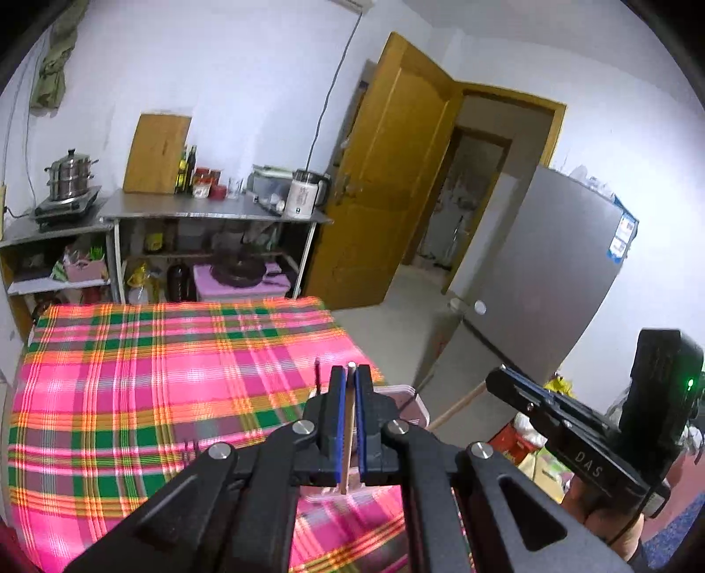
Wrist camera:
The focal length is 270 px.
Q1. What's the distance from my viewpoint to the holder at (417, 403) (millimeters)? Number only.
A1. 338

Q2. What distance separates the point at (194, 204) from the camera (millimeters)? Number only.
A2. 1087

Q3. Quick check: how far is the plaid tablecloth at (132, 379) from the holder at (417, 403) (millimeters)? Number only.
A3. 452

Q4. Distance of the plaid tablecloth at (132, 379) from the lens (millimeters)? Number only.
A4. 335

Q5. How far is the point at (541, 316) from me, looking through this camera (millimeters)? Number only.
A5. 851

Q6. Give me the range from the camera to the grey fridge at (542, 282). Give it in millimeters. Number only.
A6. 837

